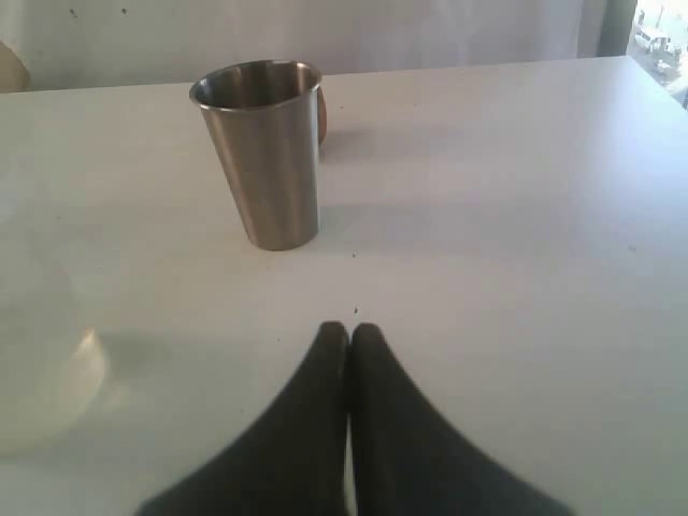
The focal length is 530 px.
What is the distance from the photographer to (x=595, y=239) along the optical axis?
1.266ft

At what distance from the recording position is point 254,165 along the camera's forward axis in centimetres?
35.0

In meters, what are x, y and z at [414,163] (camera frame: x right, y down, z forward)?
(0.068, -0.067, 0.501)

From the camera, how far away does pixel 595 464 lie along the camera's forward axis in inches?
9.83

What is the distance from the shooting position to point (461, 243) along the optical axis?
15.57 inches

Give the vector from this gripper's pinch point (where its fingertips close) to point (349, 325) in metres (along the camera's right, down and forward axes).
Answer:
(0.003, 0.024, 0.217)

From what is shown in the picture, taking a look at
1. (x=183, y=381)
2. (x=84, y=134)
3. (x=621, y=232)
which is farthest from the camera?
(x=84, y=134)

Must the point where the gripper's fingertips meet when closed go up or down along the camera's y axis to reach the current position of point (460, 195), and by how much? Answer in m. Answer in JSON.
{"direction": "up", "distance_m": 0.067}

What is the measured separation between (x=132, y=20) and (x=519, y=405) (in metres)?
0.696

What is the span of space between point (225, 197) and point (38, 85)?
19.35 inches

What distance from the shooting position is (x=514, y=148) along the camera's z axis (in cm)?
50.7

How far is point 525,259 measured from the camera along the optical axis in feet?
1.227

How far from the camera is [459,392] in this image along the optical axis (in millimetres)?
289

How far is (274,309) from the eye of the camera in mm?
356

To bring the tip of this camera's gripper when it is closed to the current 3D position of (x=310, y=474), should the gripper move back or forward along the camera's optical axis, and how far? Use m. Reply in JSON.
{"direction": "back", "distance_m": 0.056}

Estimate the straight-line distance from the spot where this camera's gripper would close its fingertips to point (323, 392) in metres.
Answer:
0.035

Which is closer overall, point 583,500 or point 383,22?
point 583,500

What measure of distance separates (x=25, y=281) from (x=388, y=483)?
42.5cm

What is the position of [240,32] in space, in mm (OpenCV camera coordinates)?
(-139, -274, 725)

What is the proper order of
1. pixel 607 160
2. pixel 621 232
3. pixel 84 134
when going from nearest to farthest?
pixel 621 232 < pixel 607 160 < pixel 84 134

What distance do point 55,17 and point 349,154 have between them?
1.622 feet

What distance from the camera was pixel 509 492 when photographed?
0.060 meters

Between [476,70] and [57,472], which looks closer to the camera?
[57,472]

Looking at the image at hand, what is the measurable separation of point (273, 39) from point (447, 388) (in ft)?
1.902

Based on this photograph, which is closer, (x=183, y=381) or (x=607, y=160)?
(x=183, y=381)

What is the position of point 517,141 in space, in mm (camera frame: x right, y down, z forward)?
(171, -91, 518)

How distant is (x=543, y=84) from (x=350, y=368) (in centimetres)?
61.7
